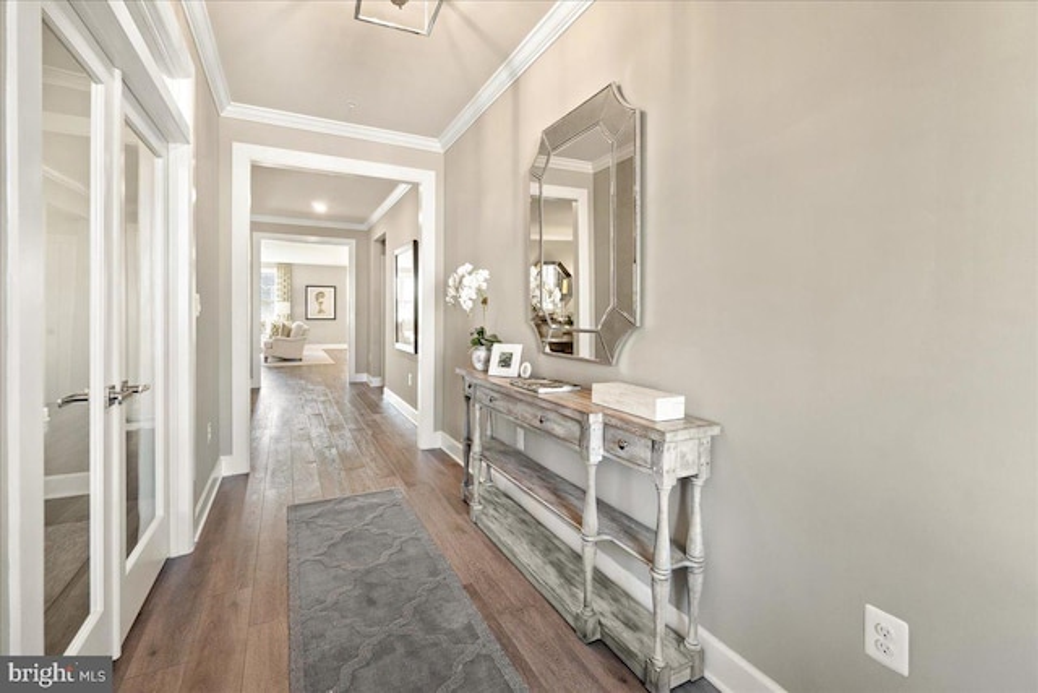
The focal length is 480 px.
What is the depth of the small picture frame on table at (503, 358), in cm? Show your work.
Edges: (489, 360), (521, 360)
Physical size ≈ 19.0 cm
Size in pixels = 521 - 489 = 32 px
Distance from the camera = focal length · physical size / size in pixels = 480 · 19.0 / 32 = 285.0 cm
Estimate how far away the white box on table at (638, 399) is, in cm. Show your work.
Edges: (590, 390), (685, 411)
Physical size ≈ 33.5 cm
Size in pixels = √((685 - 590)² + (411 - 390)²) = 97 px
Distance from the camera = focal length · physical size / size in pixels = 480 · 33.5 / 97 = 165.8 cm
